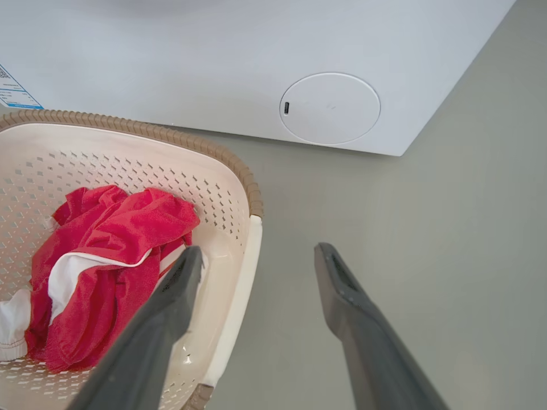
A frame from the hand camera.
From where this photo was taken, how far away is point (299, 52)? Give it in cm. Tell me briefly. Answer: The camera is separated from point (299, 52) by 23.6 centimetres.
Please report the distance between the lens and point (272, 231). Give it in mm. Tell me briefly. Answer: The z-distance from the camera to point (272, 231) is 374 millimetres.
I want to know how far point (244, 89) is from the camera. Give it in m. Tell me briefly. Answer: The depth of point (244, 89) is 0.281 metres.
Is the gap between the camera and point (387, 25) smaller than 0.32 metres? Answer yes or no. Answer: yes
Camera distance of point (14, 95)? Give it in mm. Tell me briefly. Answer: Looking through the camera, point (14, 95) is about 345 millimetres away.
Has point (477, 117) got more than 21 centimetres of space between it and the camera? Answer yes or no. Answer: yes
